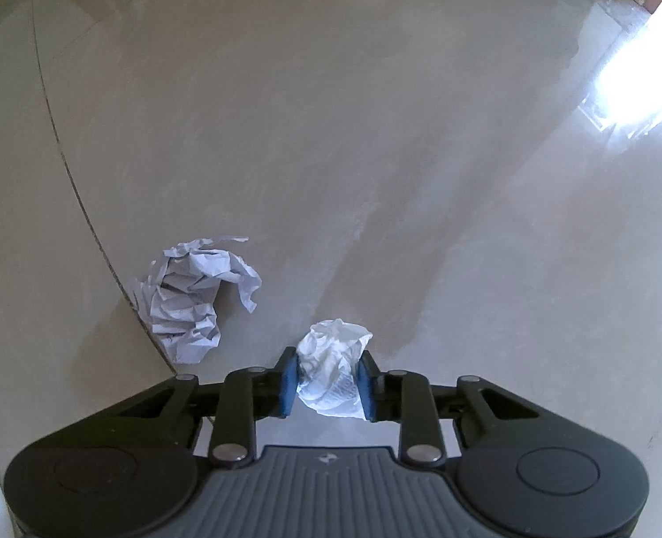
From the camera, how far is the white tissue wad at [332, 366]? It's roughly 121 millimetres from the lens.
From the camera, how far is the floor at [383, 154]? It's roughly 194 millimetres from the lens.
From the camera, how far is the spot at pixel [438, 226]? It's roughly 184 millimetres from the lens.
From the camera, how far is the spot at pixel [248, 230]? It's roughly 180 millimetres from the lens.
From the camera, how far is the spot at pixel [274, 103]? It's roughly 202 millimetres from the lens.
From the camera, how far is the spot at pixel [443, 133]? It's roughly 198 millimetres from the lens.
